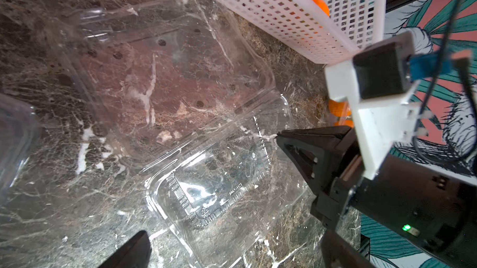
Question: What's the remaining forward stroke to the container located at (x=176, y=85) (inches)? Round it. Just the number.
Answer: 6

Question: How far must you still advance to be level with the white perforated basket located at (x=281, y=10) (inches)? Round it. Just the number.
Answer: 7

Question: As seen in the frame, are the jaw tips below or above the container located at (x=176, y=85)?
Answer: below

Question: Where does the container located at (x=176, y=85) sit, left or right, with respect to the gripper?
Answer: left

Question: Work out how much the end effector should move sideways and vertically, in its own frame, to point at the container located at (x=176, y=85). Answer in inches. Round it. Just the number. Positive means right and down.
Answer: -3, -2

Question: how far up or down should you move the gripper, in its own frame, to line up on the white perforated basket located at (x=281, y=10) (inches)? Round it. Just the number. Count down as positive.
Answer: -5

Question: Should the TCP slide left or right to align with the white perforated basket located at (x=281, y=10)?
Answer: right

